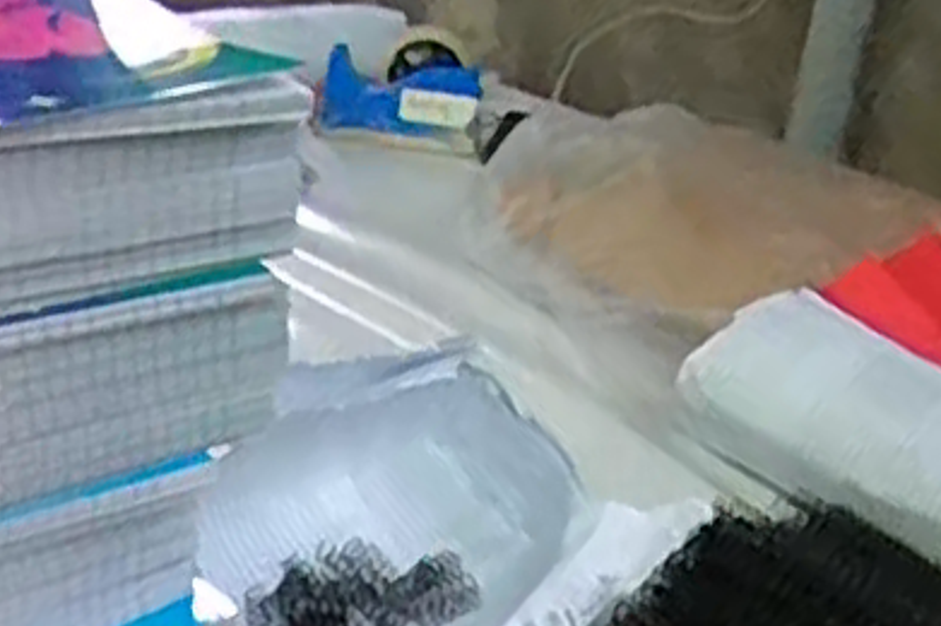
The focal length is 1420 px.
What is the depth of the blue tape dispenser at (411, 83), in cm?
141.2
